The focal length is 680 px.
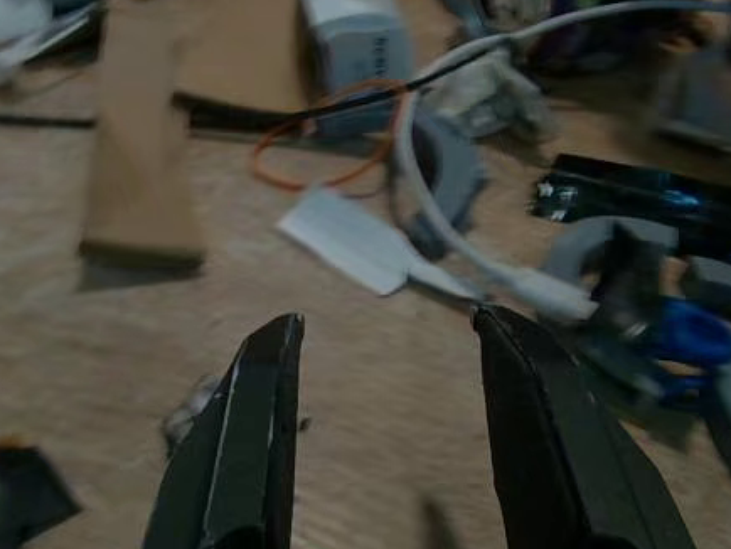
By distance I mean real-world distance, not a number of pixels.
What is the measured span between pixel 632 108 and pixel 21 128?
0.212 metres

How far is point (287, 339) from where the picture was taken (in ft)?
0.296

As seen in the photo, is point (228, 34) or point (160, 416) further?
point (228, 34)

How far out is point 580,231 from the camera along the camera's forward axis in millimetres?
190

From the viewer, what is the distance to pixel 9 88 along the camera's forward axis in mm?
212

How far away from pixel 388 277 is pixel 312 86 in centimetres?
8.4

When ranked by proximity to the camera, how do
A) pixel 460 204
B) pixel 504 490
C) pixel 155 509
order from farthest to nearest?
pixel 460 204 > pixel 504 490 > pixel 155 509

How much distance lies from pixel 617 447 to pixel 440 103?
164mm

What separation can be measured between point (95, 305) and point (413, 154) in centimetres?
10.0

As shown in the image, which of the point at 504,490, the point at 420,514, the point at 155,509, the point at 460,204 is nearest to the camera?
the point at 155,509

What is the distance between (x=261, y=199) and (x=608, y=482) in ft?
0.461

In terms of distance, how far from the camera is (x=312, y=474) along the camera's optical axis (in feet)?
0.442

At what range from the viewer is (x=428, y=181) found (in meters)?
0.208

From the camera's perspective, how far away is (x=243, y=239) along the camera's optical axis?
0.181 meters

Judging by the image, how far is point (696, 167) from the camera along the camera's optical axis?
236mm

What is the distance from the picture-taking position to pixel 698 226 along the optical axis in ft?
0.668

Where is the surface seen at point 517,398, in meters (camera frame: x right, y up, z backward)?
(0.019, -0.015, -0.086)

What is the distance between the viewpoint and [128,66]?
0.709 feet

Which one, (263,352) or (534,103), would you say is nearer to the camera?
(263,352)

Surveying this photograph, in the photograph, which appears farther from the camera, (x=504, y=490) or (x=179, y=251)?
(x=179, y=251)

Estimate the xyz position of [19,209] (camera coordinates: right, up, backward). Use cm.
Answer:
(-9.1, 1.7, -17.6)

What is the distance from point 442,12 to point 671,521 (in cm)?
26.5

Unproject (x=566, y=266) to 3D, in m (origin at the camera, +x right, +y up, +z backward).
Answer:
(0.051, 0.002, -0.175)
